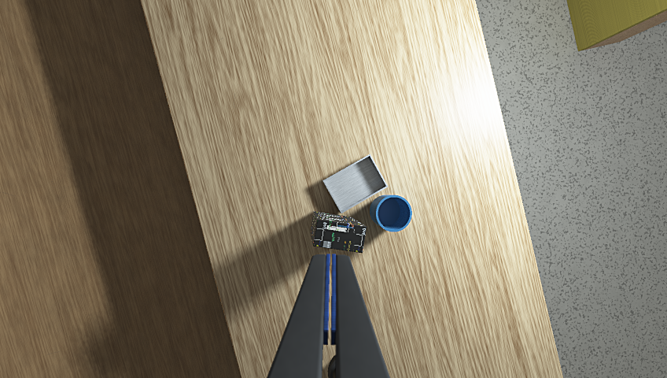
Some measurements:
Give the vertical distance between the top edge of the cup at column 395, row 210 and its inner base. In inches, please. 2.1
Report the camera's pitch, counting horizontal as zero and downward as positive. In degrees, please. 84
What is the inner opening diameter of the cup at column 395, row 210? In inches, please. 2.3
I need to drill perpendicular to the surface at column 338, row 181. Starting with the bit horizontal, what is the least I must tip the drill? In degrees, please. 90
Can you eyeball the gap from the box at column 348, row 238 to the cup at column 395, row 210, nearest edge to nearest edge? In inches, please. 1.4
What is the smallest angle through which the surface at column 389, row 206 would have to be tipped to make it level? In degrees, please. 0
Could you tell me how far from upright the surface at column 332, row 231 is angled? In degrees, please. 90
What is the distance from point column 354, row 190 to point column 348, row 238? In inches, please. 6.8
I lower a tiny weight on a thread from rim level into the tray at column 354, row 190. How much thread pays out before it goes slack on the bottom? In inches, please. 0.8
